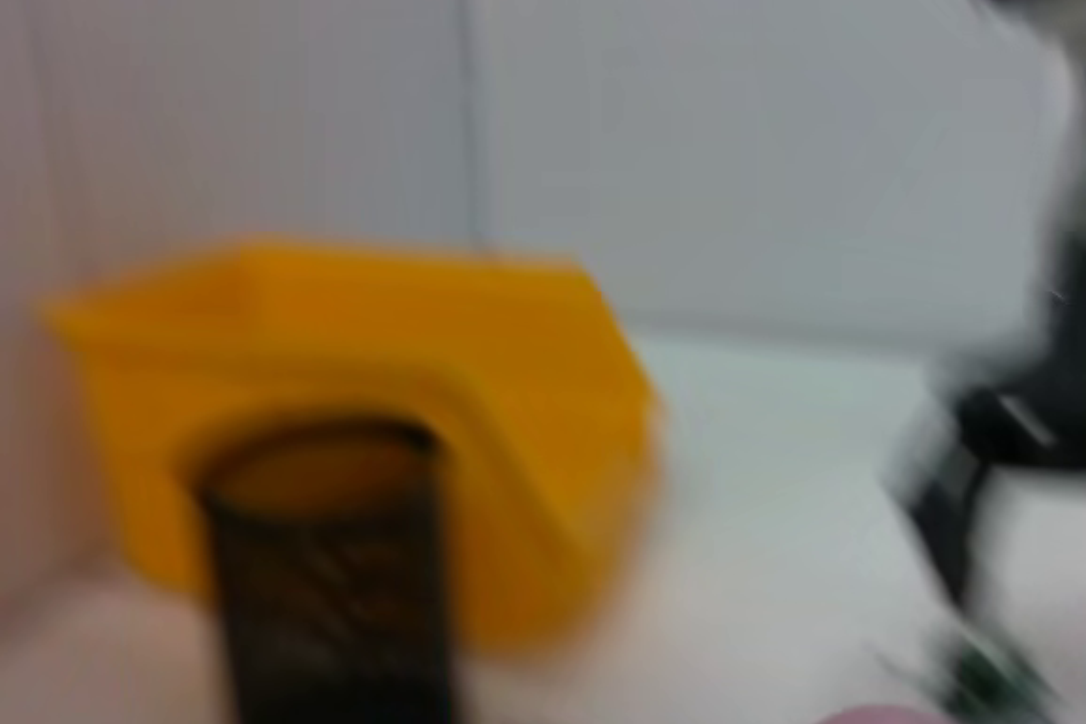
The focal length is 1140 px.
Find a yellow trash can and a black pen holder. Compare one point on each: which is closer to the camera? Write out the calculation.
Yellow trash can: at (378, 360), depth ~ 41.3 cm
Black pen holder: at (329, 606), depth ~ 33.6 cm
Depths: 33.6 < 41.3
Closer: black pen holder
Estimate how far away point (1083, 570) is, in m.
0.50
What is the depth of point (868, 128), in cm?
77.4
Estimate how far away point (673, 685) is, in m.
0.42
